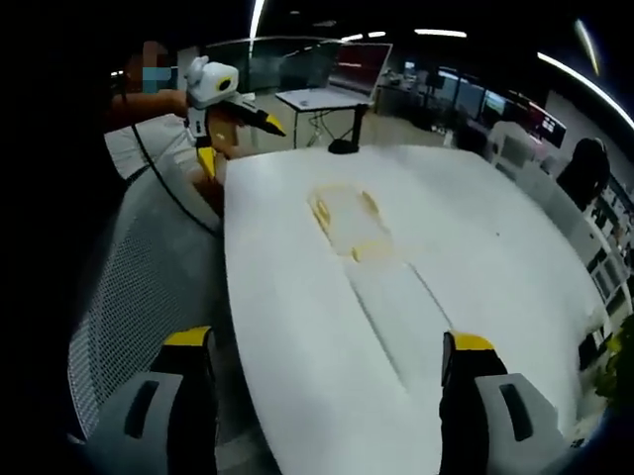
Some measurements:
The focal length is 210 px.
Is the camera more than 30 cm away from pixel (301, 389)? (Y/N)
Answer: N.
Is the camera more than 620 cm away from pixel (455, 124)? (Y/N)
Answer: N.
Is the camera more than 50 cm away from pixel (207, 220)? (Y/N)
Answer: N.
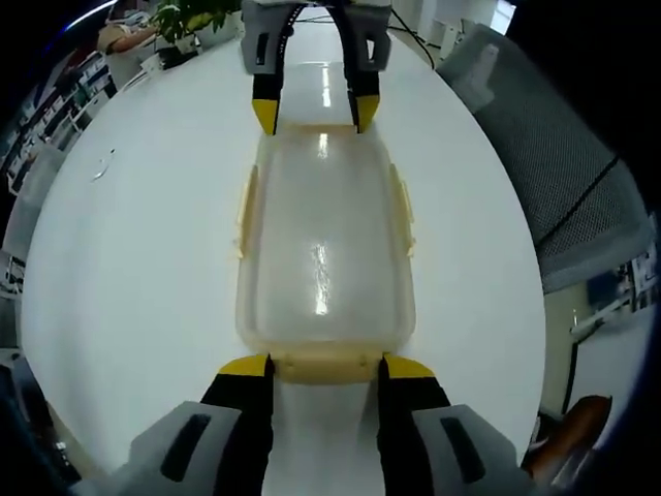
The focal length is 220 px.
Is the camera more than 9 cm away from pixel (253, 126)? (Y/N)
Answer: Y.
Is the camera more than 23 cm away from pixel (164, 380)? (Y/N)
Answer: N.
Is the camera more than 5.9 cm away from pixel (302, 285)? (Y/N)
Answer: Y.
